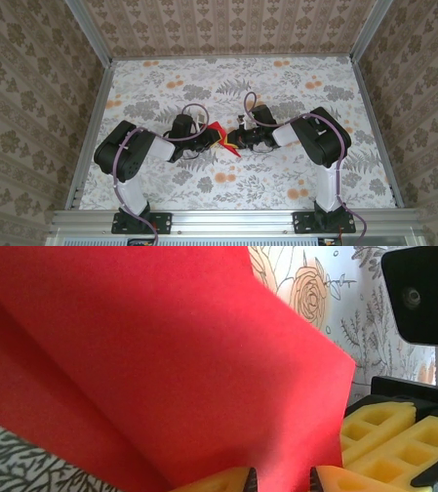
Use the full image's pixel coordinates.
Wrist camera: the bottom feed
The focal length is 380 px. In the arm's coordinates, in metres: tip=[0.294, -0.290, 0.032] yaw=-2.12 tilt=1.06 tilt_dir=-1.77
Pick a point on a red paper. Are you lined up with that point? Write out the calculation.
Red paper: at (138, 304)
Spot straight below the gripper: (266, 477)
Offset right in the image ≈ -0.030 m
Offset up in the image ≈ 0.046 m
Image right, in the arm's axes = (cos(yaw), sin(yaw)) = (cos(-2.12), sin(-2.12)) = (-0.522, -0.853)
Image up, in the arm's axes = (-sin(yaw), cos(yaw)) = (0.853, -0.522)
Move = offset right * image right + offset up * image up = -0.030 * (-0.522, -0.853) + 0.046 * (0.853, -0.522) = (0.055, 0.002) m
New position = tip + move = (0.294, -0.290) + (0.055, 0.002) = (0.349, -0.288) m
Distance to move = sqrt(0.055^2 + 0.002^2) = 0.055 m
Lined up (within 0.02 m)? 0.055 >= 0.02, so no
